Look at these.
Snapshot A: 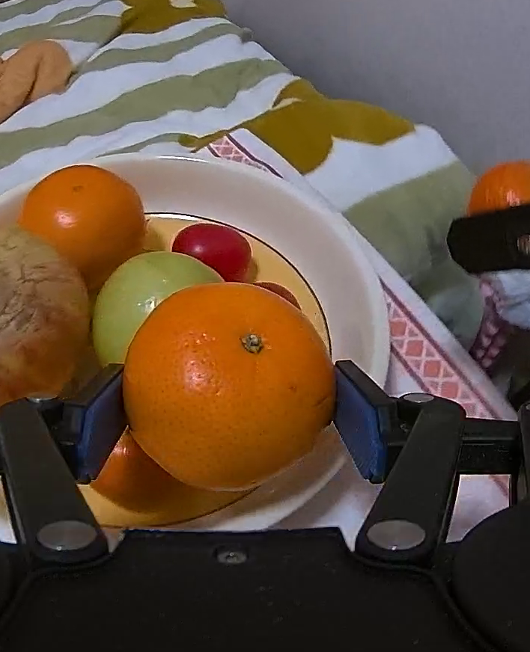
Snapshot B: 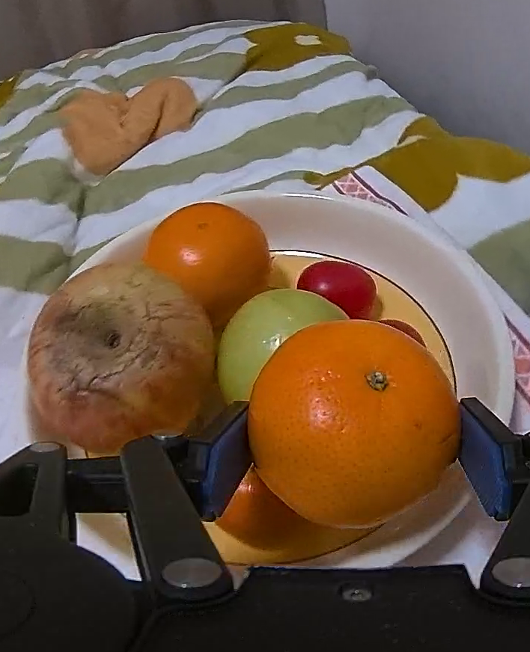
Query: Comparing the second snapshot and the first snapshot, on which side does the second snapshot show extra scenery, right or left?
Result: left
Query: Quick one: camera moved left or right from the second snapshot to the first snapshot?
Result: right
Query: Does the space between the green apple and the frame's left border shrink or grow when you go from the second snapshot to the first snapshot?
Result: shrink
